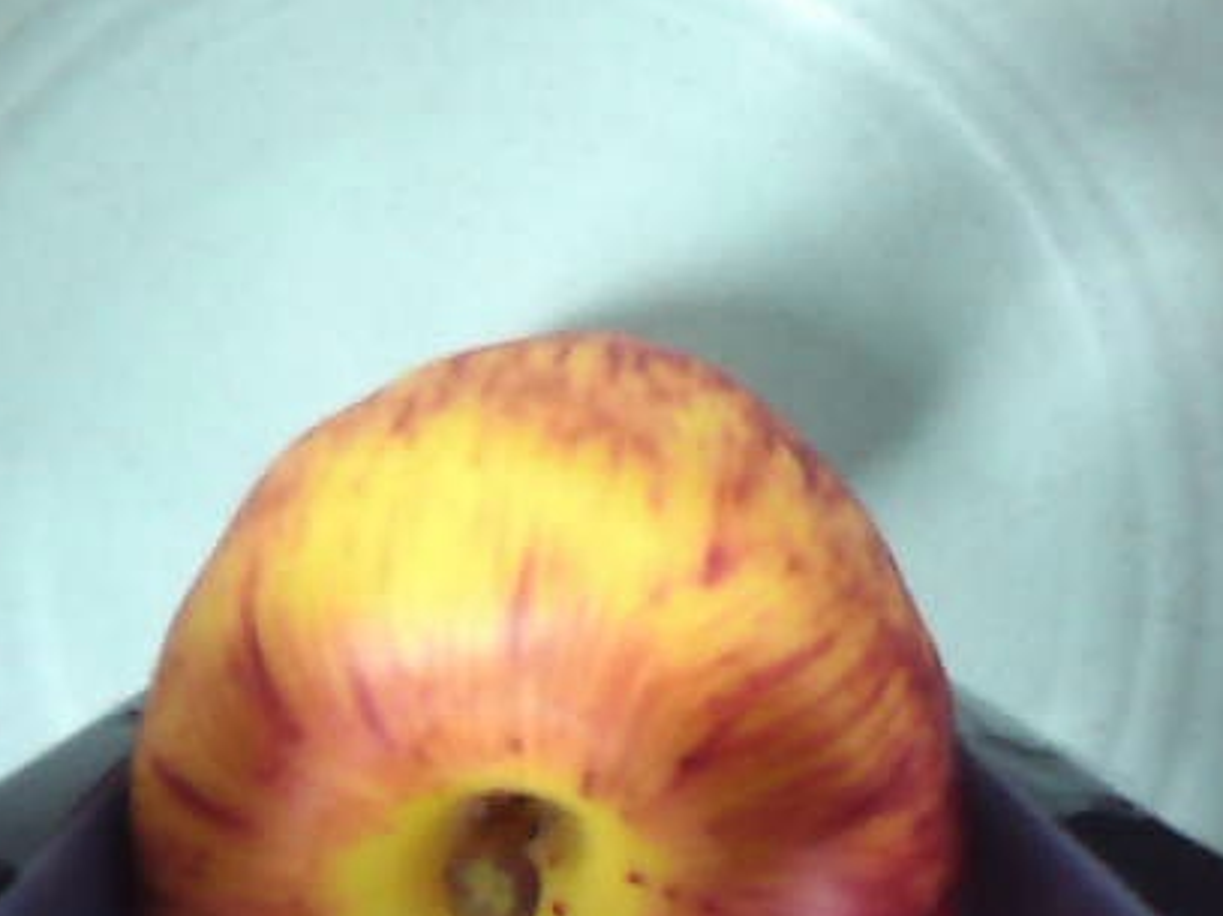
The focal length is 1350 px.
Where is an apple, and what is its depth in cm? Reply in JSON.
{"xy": [545, 743], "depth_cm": 8.8}
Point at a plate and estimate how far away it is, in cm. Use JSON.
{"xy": [172, 82], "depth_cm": 16.2}
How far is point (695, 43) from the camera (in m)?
0.159
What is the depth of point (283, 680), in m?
0.090
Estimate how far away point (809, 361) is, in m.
0.159
